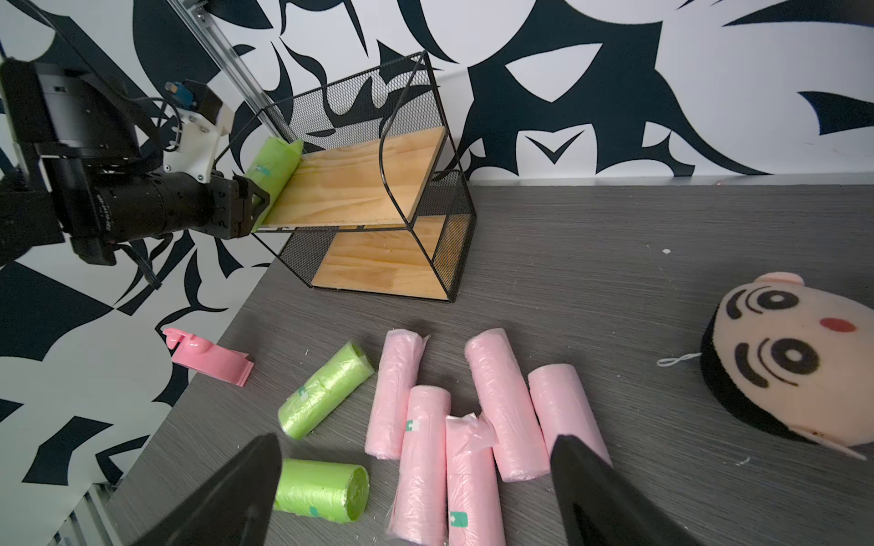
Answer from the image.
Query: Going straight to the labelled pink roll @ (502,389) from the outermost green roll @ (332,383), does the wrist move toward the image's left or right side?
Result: right
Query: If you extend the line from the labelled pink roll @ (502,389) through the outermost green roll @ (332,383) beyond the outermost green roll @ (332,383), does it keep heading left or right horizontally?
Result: left
